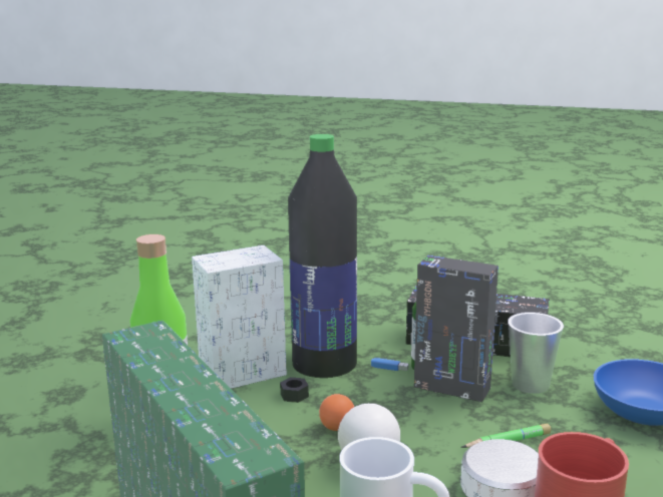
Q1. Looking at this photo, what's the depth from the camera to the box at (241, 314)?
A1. 0.998 m

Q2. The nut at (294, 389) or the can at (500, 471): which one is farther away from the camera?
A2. the nut

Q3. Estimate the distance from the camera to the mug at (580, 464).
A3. 0.767 m

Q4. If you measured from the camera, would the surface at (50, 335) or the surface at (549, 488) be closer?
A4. the surface at (549, 488)

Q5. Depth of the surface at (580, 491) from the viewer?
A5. 0.691 m

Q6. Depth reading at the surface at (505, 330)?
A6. 1.084 m

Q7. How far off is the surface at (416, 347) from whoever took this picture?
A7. 0.999 m

